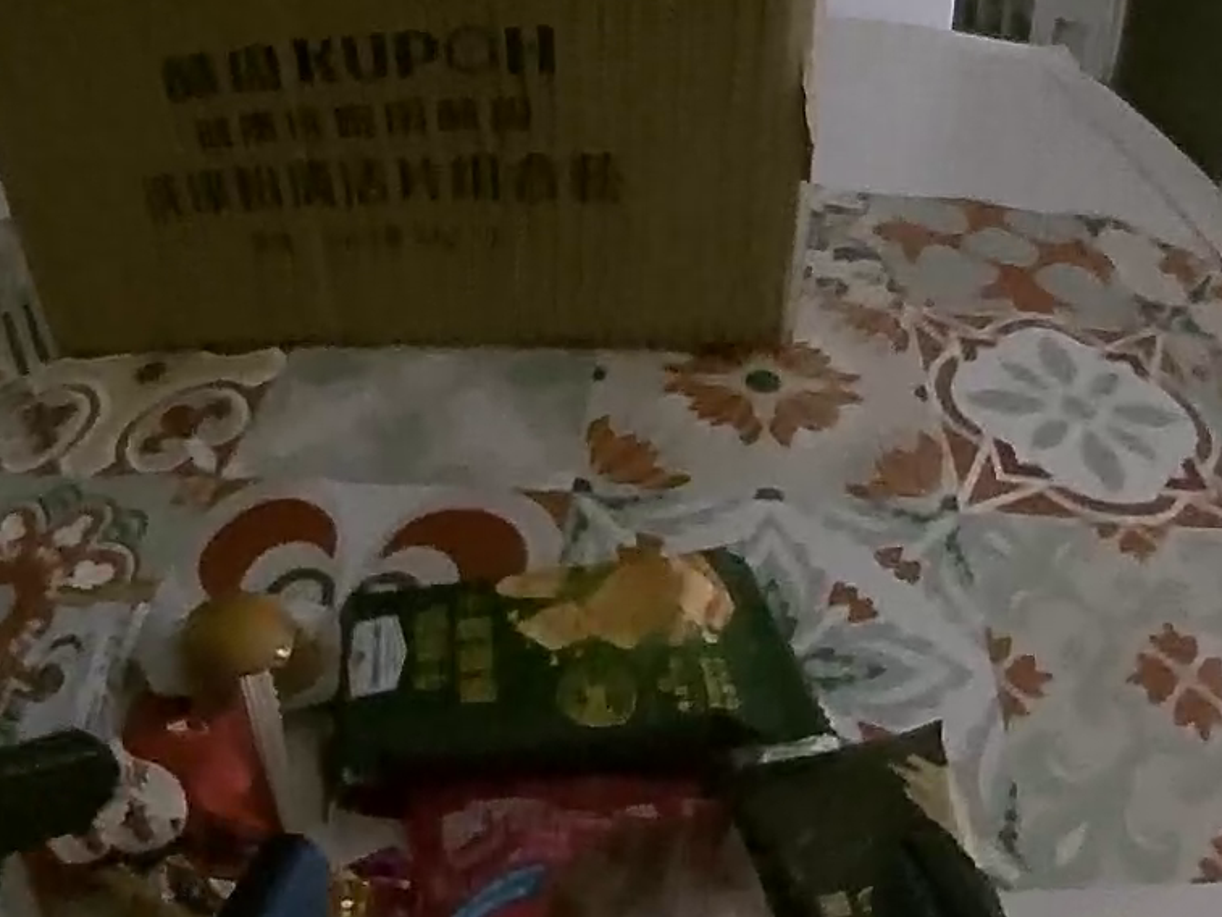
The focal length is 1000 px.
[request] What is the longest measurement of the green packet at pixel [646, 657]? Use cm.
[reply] 8.3 centimeters
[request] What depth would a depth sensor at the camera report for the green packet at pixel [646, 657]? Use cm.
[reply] 17.7 centimeters
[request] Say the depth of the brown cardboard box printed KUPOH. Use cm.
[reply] 21.3 centimeters
